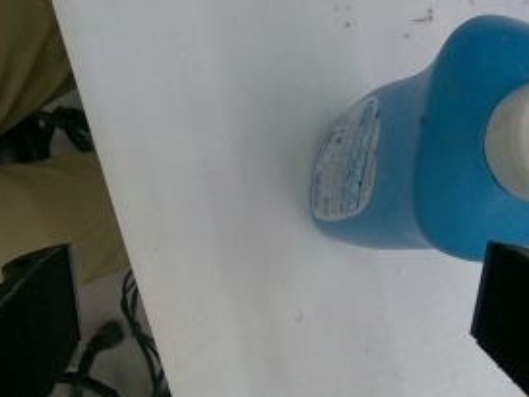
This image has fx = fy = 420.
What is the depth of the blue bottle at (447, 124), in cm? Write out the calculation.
Actual span ≈ 7.1 cm
Opposite edges: (432, 247), (460, 28)
Span in pixels = √((460 - 432)² + (247 - 28)²) = 221 px
Distance = focal length · actual span / span in pixels = 420 · 7.1 / 221 = 13.5 cm
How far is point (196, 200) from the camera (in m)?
0.287
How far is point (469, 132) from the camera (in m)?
0.120
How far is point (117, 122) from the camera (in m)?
0.281
